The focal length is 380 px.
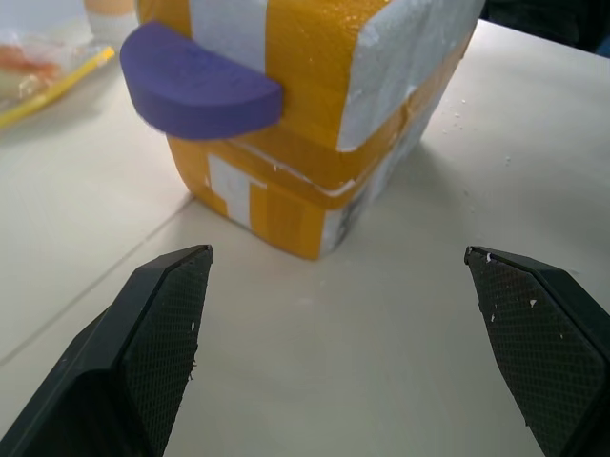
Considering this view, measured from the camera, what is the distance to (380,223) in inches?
13.40

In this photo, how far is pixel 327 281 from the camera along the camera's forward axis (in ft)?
0.983

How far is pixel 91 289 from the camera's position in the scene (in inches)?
11.00

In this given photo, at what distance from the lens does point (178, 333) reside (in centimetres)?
7.6

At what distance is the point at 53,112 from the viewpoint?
1.331ft

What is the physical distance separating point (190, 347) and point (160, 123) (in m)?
0.134

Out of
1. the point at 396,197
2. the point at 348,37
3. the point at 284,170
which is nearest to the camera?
the point at 348,37

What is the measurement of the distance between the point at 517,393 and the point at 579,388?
2.0 centimetres

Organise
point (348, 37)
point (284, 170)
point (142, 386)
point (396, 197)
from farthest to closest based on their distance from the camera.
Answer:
point (396, 197)
point (284, 170)
point (348, 37)
point (142, 386)

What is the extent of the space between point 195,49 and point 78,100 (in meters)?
0.307

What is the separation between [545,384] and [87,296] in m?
0.293

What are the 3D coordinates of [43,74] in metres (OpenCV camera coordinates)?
(-0.272, -0.161, 0.385)

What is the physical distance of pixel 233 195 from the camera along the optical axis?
0.957ft

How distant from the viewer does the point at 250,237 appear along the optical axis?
322 mm

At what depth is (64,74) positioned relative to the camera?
0.398 meters

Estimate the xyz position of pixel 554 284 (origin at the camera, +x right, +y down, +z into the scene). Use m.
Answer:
(0.049, 0.011, 0.072)

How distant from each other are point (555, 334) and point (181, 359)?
73mm

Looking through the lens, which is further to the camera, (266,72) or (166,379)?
(266,72)

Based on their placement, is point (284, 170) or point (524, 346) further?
point (284, 170)

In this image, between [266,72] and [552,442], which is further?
[266,72]

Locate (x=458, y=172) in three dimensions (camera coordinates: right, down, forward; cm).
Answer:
(16.2, -6.0, 39.3)

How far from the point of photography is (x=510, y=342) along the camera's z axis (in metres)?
0.082

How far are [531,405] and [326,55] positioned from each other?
0.469 ft
